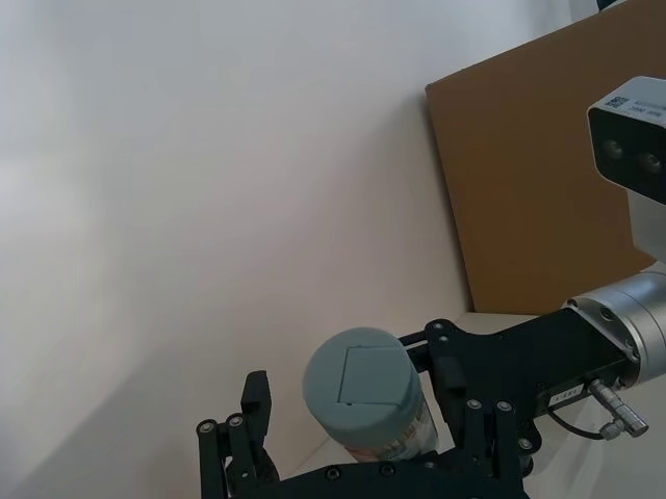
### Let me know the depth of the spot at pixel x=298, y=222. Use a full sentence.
The spot at pixel x=298, y=222 is at a depth of 62.3 cm.

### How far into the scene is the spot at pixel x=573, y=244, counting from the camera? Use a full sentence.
Seen from the camera, the spot at pixel x=573, y=244 lies at a depth of 73.9 cm.

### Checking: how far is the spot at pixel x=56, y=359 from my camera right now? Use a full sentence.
The spot at pixel x=56, y=359 is at a depth of 40.4 cm.

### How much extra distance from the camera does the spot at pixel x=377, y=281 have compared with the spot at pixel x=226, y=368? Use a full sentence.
Taking the spot at pixel x=226, y=368 as the reference, the spot at pixel x=377, y=281 is farther away by 21.1 cm.

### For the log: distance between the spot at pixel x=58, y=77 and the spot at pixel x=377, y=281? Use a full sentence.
Going straight from the spot at pixel x=58, y=77 to the spot at pixel x=377, y=281 covers 53.7 cm.

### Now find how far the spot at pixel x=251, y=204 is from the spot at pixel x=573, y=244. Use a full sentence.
Measured point to point, the spot at pixel x=573, y=244 and the spot at pixel x=251, y=204 are 57.8 cm apart.

